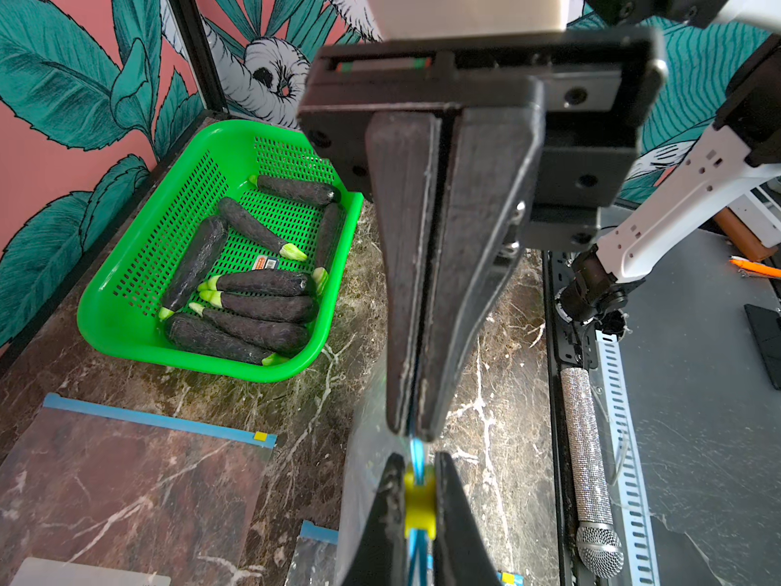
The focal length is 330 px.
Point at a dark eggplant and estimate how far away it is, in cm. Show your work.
Pixel: (207, 242)
Edge pixels: (169, 315), (221, 217)
Size in pixels = √((221 − 169)² + (315 − 217)²) = 111 px
True size ≈ 15.3 cm
Depth = focal length × true size / size in pixels = 330 × 15.3 / 111 = 45.5 cm
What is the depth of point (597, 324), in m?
0.584
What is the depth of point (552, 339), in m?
0.556
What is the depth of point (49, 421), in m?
0.382
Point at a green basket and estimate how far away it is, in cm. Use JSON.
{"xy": [237, 148], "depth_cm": 55.7}
